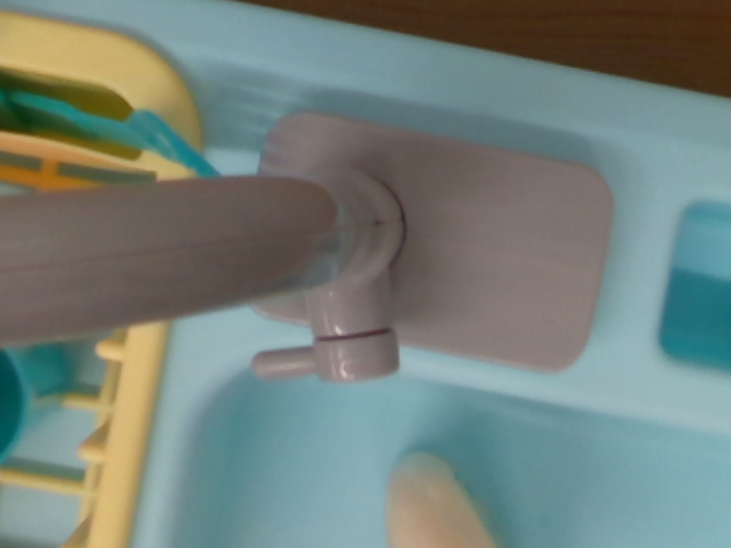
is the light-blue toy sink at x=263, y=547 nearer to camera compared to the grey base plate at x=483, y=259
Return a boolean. False
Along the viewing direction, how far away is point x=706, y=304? About 33.6 centimeters
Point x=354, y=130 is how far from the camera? About 28.1 centimeters
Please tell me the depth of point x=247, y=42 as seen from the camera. About 29.8 centimeters
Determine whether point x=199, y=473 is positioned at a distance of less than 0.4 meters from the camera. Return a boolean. True
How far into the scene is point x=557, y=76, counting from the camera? About 29.7 centimeters
